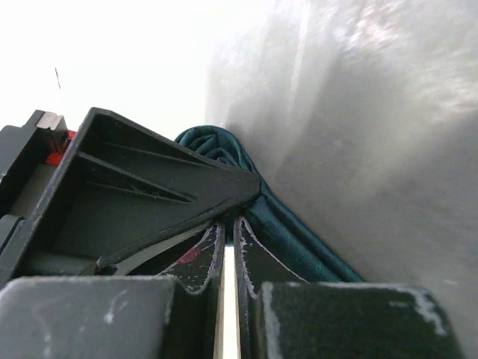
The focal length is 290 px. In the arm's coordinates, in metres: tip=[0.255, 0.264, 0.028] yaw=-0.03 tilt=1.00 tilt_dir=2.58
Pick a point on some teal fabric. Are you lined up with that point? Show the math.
Teal fabric: at (278, 228)
Going straight down, the gripper lands at: (231, 221)
Offset right in the image ≈ 0.026 m
Offset up in the image ≈ 0.007 m (measured in the arm's xy plane; from this camera angle, the point appears below the landing spot)
Image right, in the arm's axes = (cos(yaw), sin(yaw)) = (cos(-0.03), sin(-0.03)) = (1.000, -0.030)
Image up, in the arm's axes = (-sin(yaw), cos(yaw)) = (0.030, 1.000)
Move = offset right × image right + offset up × image up = 0.026 × (1.000, -0.030) + 0.007 × (0.030, 1.000) = (0.026, 0.006) m
New position = tip + move = (0.255, 0.264) + (0.026, 0.006) = (0.281, 0.270) m
Length of the move = √(0.026² + 0.006²) = 0.027 m
Lined up (within 0.02 m)? 0.027 ≥ 0.02, so no
